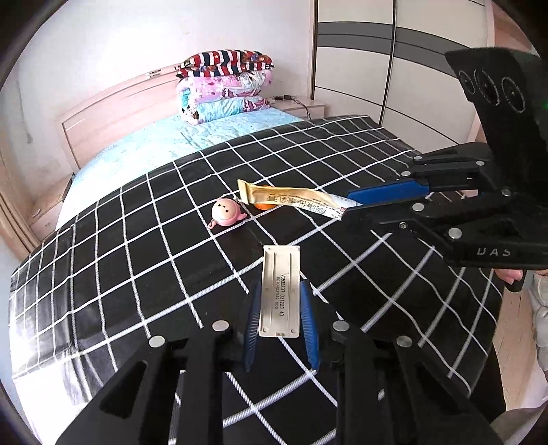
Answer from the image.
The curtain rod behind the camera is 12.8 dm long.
(1) Work out how far the flat cream strip at (279, 291) is from the camera's viewpoint. (Unit: metres)
Solution: From the viewpoint of this photo, the flat cream strip at (279, 291) is 0.126 metres away.
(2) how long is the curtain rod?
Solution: 12.8 dm
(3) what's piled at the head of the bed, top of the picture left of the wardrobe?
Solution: A stack of folded, patterned bedding
(4) Checking: how far is point (274, 157) from my camera right now? (Unit: metres)
Solution: Point (274, 157) has a depth from the camera of 0.304 metres.
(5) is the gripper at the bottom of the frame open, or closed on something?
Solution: Closed on something
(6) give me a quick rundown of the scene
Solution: It's a bedroom, with a black cloth with a white grid pattern covering the surface in front. One gripper at the bottom holds a slim white object with buttons, and another at the right holds a flat yellowish and cream item. A small pink round toy sits on the cloth, with a bed and a pale wardrobe behind.
(7) Are the camera and point (188, 91) more than 2.7 metres apart? Yes or no?
Solution: no
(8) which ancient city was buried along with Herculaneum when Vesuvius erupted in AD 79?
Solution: Pompeii
